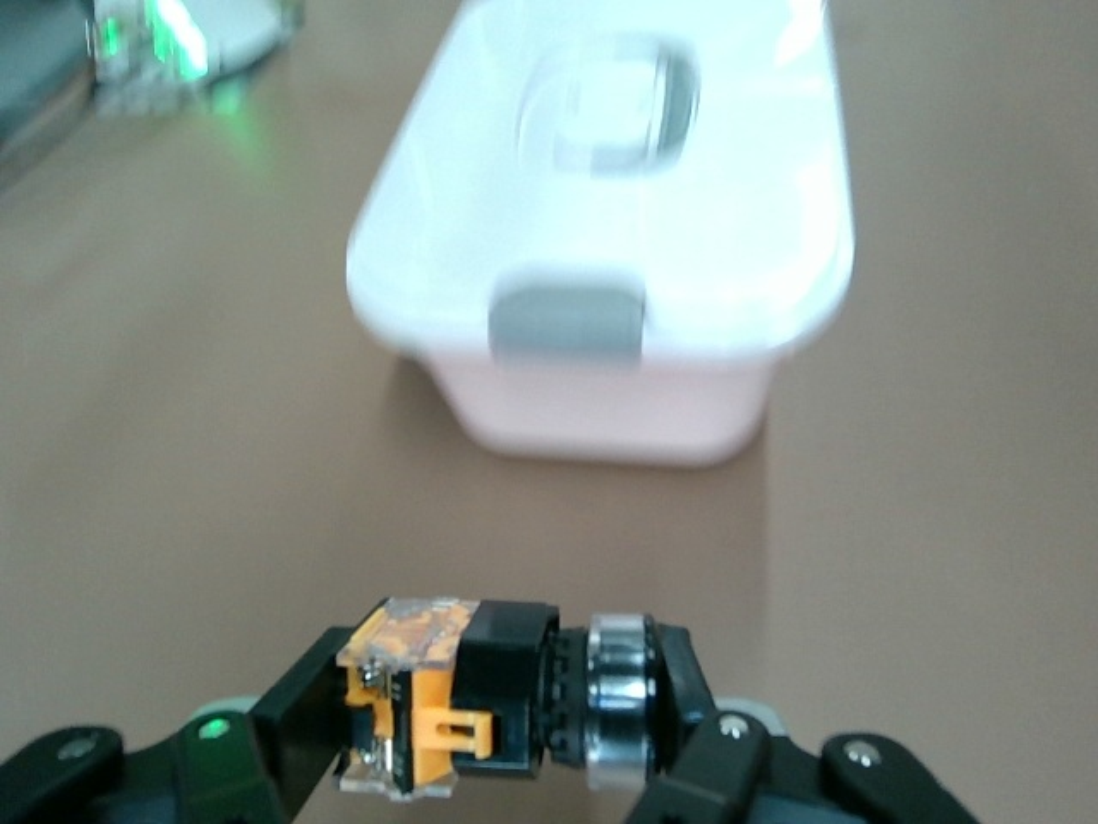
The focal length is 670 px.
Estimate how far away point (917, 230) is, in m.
0.492
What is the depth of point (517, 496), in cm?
40.9
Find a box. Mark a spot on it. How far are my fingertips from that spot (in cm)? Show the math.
Where the fingertips would meet: pixel (509, 656), depth ≈ 16.4 cm
Box: pixel (604, 230), depth ≈ 31.6 cm
Ahead = object depth − fingertip depth = 31.6 − 16.4 = 15.2 cm
Right of the fingertips ≈ 3.5 cm
Down from the fingertips ≈ -14.7 cm
Distance = √(ahead² + right² + down²) = √(15.2² + 3.5² + (-14.7)²) = 21.4 cm
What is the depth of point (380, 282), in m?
0.316
